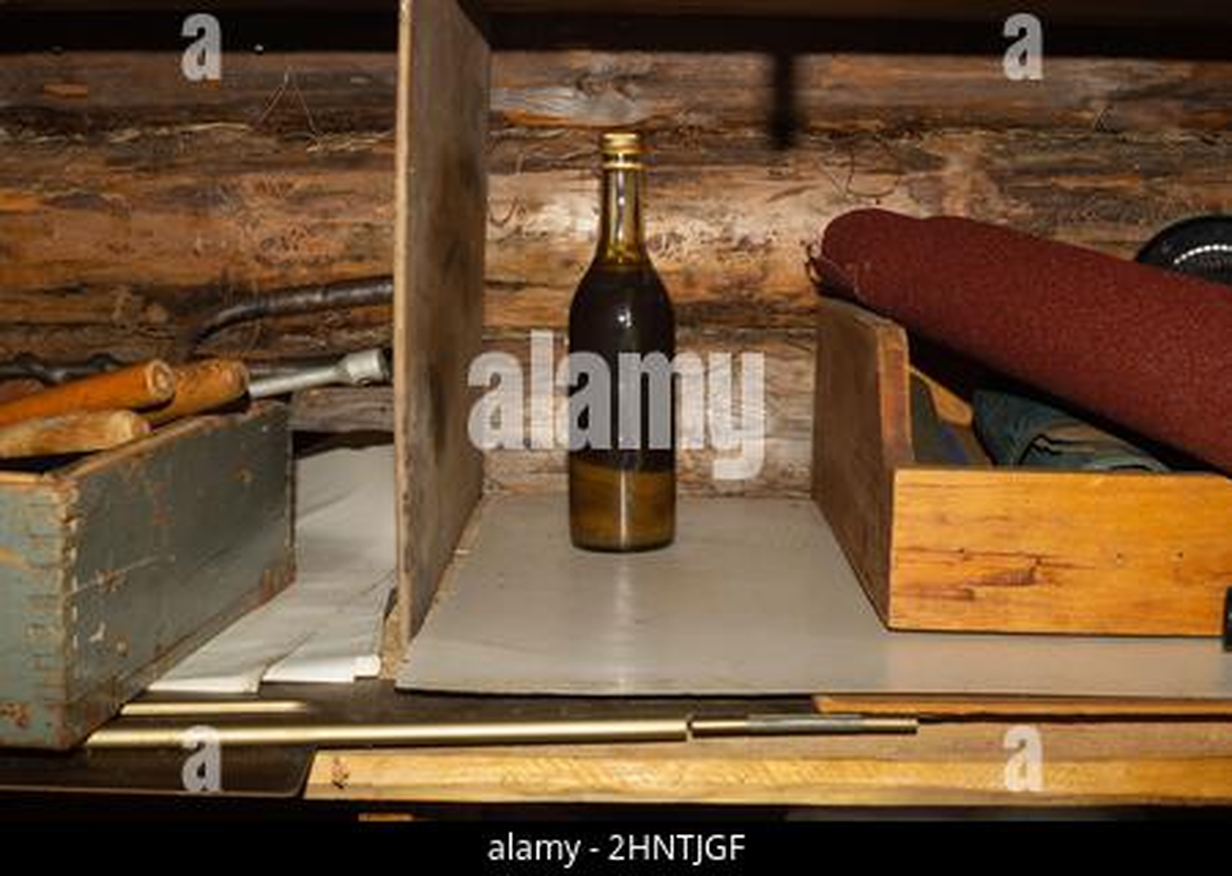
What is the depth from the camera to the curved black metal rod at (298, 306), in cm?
128.7
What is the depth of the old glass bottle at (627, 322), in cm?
118.8
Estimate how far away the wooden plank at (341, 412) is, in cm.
140.4
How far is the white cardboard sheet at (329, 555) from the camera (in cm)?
108.0
